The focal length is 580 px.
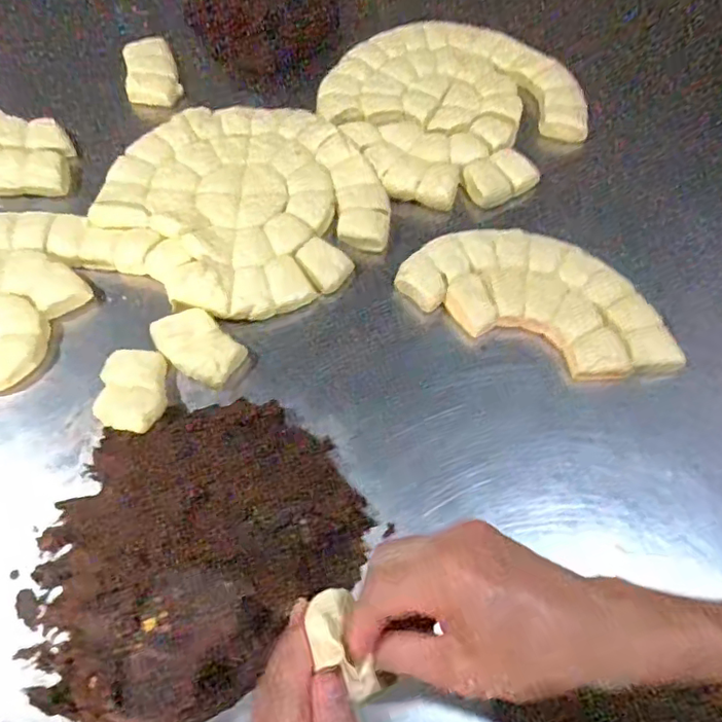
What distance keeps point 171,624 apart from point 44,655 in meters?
0.12

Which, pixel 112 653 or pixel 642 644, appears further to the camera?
pixel 112 653

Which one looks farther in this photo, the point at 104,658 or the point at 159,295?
the point at 159,295

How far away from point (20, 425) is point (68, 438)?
5.3cm

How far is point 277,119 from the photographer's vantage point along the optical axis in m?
0.77

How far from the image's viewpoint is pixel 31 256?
25.50 inches

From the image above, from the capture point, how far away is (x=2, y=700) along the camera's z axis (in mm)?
467

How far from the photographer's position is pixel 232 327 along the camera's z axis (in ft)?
2.07

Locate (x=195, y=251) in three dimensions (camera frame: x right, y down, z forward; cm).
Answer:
(-18.3, -12.2, 64.7)

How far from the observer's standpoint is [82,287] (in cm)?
64.5

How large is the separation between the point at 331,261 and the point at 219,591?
1.198 feet

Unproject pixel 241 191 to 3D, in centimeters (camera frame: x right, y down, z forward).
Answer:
(-14.7, -20.8, 71.4)

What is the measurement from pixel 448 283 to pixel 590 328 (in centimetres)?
16.1

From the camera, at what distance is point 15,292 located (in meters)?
0.62

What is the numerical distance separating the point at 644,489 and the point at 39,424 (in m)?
0.60

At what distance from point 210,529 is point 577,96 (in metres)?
0.73

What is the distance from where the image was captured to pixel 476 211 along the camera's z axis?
0.74 metres

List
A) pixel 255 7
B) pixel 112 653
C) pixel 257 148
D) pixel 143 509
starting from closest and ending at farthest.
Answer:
pixel 112 653, pixel 143 509, pixel 257 148, pixel 255 7

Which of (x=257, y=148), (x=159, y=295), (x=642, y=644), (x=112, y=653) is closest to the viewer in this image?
(x=642, y=644)

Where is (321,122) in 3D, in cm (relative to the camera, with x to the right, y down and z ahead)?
(-5.2, -31.4, 76.7)

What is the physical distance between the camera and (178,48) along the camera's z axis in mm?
989

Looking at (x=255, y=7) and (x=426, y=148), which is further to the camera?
(x=255, y=7)

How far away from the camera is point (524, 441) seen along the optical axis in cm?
59.5
